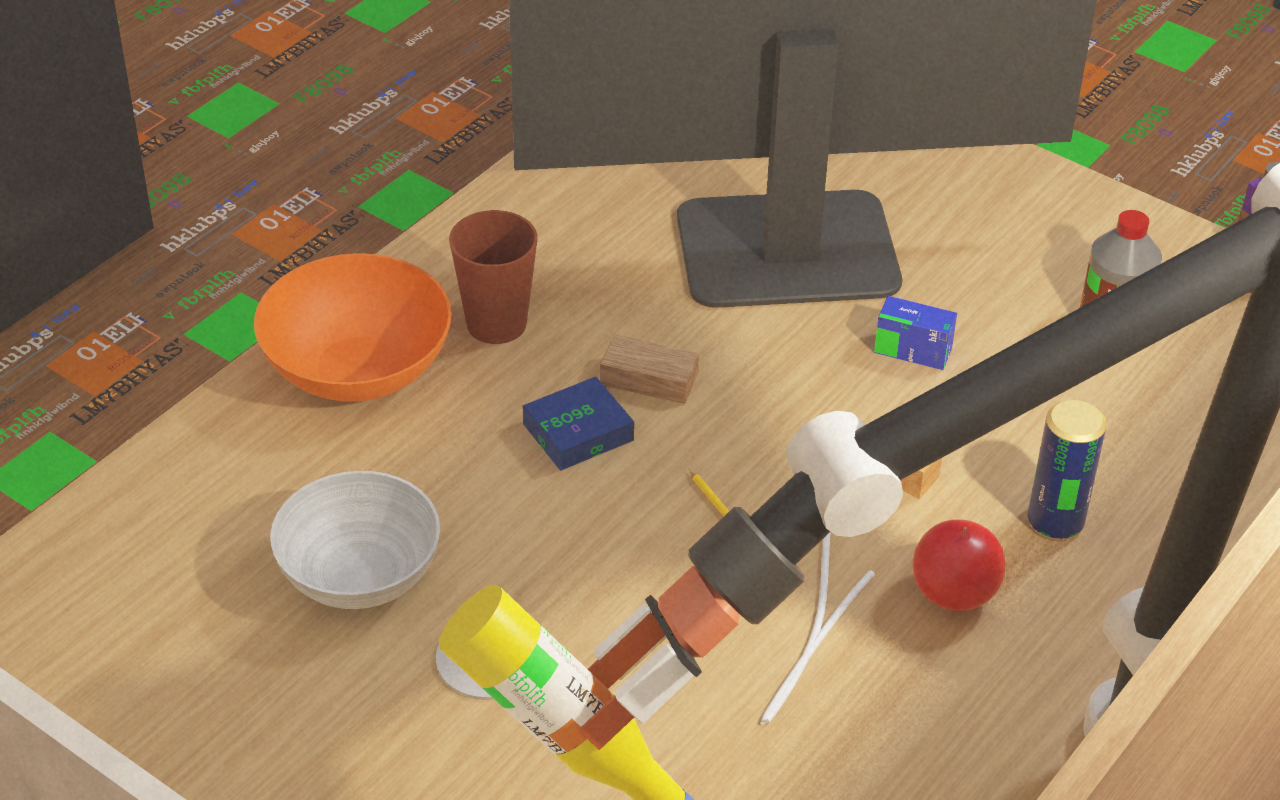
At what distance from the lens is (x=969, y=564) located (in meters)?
1.960

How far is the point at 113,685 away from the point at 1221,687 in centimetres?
99.9

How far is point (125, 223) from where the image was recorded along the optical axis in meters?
3.452

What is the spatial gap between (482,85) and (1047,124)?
66.23 inches

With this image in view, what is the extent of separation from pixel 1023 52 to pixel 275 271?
5.093 ft

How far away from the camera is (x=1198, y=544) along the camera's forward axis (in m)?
1.720

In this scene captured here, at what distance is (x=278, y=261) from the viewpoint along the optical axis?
346.4 centimetres

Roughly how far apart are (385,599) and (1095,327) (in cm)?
71.1

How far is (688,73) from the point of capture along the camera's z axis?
219.0cm

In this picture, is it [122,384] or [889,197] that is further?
[122,384]

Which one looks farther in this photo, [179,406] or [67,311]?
[67,311]

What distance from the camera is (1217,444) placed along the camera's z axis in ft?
5.444

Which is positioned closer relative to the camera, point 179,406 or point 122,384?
point 179,406

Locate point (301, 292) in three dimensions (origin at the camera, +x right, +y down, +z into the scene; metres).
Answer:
(-0.336, -0.107, 2.241)

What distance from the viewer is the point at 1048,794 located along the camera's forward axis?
1.159 meters

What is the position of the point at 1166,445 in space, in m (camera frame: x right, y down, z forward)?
(0.504, 0.044, 2.166)

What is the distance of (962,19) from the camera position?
2.179 m
